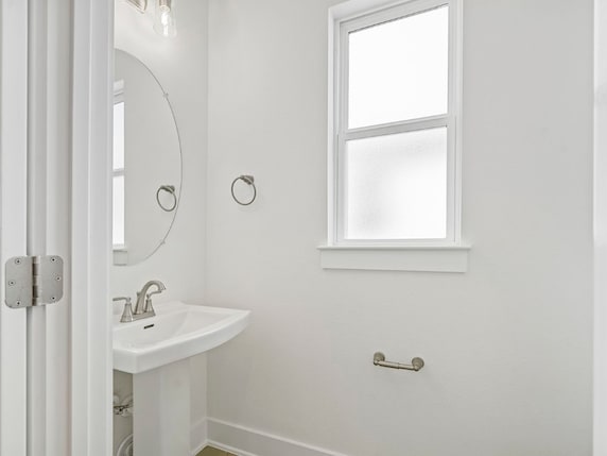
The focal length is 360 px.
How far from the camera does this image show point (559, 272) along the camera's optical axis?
1.25 meters

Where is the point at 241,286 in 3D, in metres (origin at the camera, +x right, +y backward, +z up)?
(-0.33, -1.89, -0.31)

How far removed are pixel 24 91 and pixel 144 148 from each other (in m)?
1.07

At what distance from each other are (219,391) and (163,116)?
1469mm

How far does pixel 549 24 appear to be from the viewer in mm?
1276

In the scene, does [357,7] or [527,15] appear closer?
[527,15]

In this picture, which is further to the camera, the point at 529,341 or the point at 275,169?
the point at 275,169

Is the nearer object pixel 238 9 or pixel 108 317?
pixel 108 317

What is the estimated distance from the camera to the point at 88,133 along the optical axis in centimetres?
68

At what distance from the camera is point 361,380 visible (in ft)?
5.22

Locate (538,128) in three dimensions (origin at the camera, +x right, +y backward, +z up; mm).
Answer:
(857, -1291, 363)

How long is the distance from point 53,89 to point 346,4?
1438 mm

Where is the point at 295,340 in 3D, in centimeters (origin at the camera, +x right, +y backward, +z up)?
(-4, -174, -55)

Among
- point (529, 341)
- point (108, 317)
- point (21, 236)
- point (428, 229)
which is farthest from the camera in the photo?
point (428, 229)

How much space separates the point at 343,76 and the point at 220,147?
29.8 inches

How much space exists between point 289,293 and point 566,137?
4.24 ft

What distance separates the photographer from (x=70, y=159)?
2.16ft

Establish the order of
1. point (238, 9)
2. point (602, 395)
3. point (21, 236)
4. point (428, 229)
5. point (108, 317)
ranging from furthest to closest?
point (238, 9) → point (428, 229) → point (108, 317) → point (21, 236) → point (602, 395)

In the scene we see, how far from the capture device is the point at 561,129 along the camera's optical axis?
1.25 metres

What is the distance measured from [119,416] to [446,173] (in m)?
1.75

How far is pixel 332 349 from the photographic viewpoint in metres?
1.66

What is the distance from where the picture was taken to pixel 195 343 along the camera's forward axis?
121 cm

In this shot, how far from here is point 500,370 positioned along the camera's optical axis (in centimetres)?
134
